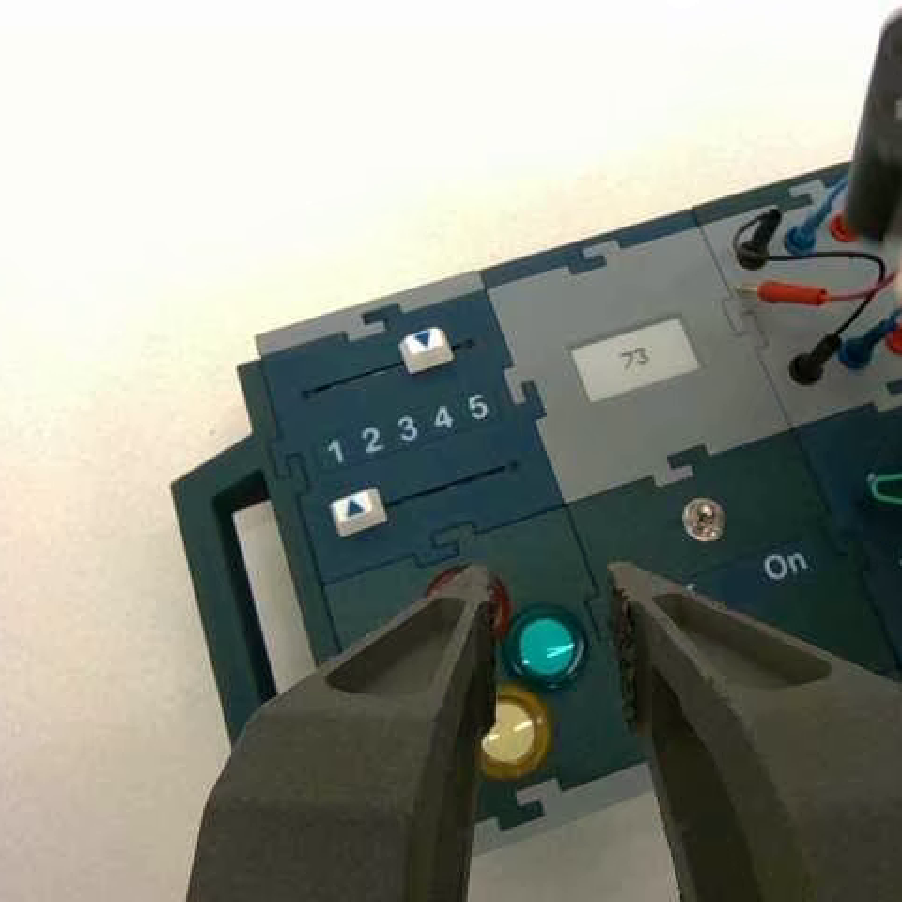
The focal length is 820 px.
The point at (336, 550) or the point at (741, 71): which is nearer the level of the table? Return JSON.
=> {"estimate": "point at (741, 71)"}
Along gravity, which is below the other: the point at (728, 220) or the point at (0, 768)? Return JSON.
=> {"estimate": "point at (0, 768)"}
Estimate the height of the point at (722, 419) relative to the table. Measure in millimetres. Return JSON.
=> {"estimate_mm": 87}
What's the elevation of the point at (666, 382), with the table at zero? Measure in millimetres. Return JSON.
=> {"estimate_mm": 87}
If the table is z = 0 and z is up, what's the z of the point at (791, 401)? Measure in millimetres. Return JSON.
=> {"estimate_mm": 87}
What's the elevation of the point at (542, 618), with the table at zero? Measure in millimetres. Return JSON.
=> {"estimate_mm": 95}
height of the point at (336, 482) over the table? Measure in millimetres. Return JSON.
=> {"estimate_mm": 87}
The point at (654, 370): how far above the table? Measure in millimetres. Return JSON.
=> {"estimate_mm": 86}
